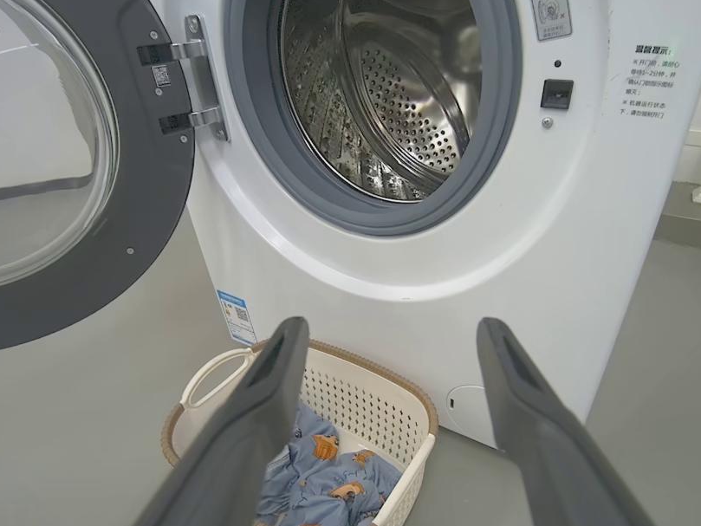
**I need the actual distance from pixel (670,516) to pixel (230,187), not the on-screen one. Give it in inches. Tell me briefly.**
Around 25.8 inches.

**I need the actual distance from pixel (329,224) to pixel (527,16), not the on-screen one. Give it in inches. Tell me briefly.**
Around 11.7 inches.

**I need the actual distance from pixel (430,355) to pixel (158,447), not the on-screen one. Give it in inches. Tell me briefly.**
Around 16.0 inches.

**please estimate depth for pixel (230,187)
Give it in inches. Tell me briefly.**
Close to 22.1 inches.

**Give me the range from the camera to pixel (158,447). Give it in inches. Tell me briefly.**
Roughly 24.2 inches.

